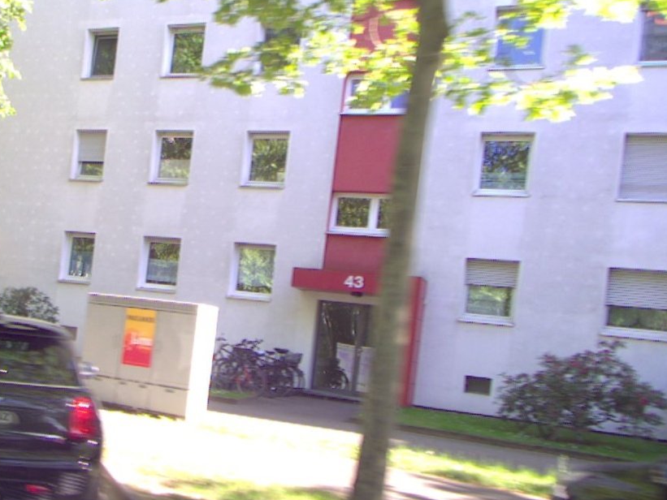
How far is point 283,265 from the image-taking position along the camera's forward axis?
2012cm

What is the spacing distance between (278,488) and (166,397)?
4.43m

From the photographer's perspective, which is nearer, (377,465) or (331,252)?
(377,465)

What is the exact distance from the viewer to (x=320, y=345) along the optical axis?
65.8ft

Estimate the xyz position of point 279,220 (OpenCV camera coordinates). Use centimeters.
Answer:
(-137, -70, 2029)

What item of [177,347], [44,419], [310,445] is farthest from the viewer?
[177,347]

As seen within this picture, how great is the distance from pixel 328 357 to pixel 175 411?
10.2 m

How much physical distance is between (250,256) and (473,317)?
5618 millimetres

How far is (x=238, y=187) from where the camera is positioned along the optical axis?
20.7 m

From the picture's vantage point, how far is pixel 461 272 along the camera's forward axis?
62.7 ft

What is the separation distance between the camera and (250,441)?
34.1 feet

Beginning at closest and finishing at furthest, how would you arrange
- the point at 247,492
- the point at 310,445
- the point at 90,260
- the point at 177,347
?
1. the point at 247,492
2. the point at 310,445
3. the point at 177,347
4. the point at 90,260

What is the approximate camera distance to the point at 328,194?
20.1 meters

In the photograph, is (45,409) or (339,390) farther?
(339,390)

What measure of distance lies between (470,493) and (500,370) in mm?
9913

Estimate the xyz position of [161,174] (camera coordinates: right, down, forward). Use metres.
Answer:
(-4.64, -1.97, 21.58)

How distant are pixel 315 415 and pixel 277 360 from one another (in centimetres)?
466

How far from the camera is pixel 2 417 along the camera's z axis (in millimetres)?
4902

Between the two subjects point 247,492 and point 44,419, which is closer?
point 44,419

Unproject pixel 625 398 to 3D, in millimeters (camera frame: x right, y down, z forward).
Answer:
(4934, 2519, 14904)

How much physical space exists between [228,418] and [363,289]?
22.0 ft

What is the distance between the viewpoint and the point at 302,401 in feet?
57.3

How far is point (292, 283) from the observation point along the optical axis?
1995 cm
